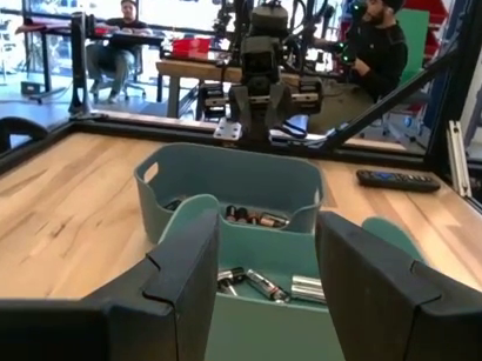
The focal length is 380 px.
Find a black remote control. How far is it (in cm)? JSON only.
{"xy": [380, 179], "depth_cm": 60.6}
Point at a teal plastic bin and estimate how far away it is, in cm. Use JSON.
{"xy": [273, 336], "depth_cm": 25.7}
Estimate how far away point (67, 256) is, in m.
0.360
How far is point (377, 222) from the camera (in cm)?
35.4
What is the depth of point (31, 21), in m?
3.479
